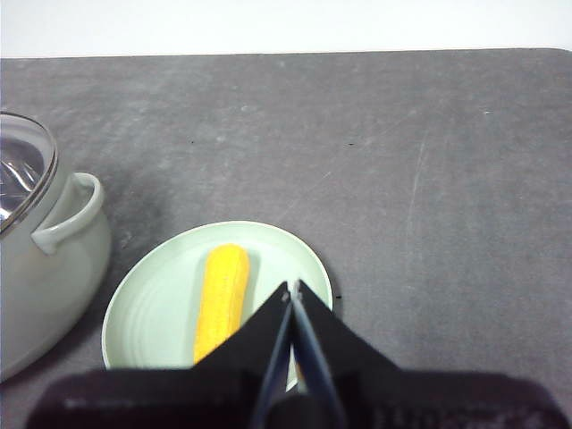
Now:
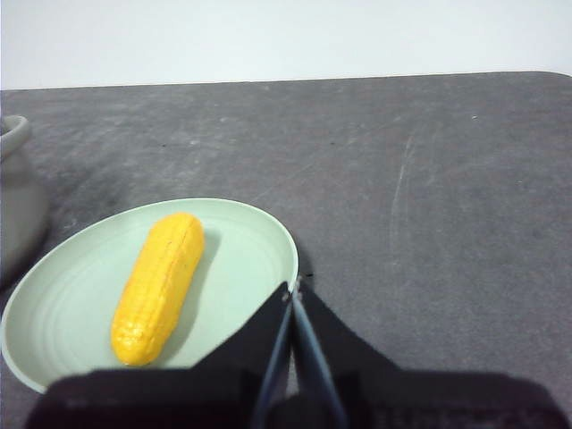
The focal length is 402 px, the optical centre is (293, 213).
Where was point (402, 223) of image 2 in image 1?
[416, 244]
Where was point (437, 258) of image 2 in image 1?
[445, 282]
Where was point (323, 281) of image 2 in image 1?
[351, 303]
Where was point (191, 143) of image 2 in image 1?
[218, 140]
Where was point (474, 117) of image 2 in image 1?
[485, 113]
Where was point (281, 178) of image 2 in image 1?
[307, 187]
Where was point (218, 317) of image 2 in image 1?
hidden
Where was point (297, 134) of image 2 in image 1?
[317, 131]
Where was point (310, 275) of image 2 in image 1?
[339, 297]
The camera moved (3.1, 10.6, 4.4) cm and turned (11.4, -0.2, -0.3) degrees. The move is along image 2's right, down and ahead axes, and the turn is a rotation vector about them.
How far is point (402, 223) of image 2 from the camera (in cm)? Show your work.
Match in image 1: (416, 244)
Lens distortion: small
With the camera's turn undone = (416, 244) rotated by (-11.4, 0.2, 0.3) degrees = (422, 328)
Disparity in y = 328 - 223 = 105 px
Pixels from centre = 328 - 213 = 115 px
Depth = (focal length * move down - pixels from centre * move ahead) / disparity = (402 * 10.6 - 115 * 4.4) / 105 = (4261.2 - 506) / 105 = 3755.2 / 105 = 35.8 cm
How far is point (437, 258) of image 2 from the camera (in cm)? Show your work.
Match in image 1: (445, 282)
Lens distortion: small
With the camera's turn undone = (445, 282) rotated by (-11.4, 0.2, 0.3) degrees = (455, 369)
Disparity in y = 369 - 258 = 111 px
Pixels from centre = 369 - 213 = 156 px
Depth = (focal length * move down - pixels from centre * move ahead) / disparity = (402 * 10.6 - 156 * 4.4) / 111 = (4261.2 - 686.4) / 111 = 3574.8 / 111 = 32.2 cm
